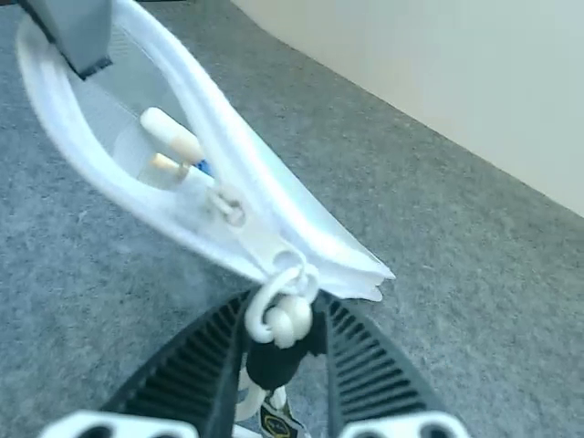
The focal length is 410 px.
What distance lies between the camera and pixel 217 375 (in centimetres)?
9.1

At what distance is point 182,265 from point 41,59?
163 millimetres

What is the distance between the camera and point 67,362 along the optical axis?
0.683ft

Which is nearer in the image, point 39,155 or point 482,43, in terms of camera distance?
point 39,155

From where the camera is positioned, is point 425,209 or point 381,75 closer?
point 425,209

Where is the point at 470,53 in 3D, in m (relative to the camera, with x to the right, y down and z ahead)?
(0.177, -0.175, 0.435)

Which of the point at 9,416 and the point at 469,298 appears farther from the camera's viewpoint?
the point at 469,298

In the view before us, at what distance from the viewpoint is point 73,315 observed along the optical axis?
0.748 feet

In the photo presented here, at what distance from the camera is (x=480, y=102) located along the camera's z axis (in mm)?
446

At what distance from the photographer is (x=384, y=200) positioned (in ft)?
1.206

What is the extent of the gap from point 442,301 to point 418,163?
181 mm

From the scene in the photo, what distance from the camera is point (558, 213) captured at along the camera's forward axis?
1.345 ft

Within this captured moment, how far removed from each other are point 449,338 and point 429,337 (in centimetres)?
1.4

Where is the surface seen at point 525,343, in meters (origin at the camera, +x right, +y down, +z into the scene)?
(0.150, 0.084, 0.278)

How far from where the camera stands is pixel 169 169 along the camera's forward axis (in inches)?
6.86

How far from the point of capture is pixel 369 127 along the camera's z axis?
46.7 centimetres

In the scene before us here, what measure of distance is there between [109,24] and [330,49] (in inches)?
18.70
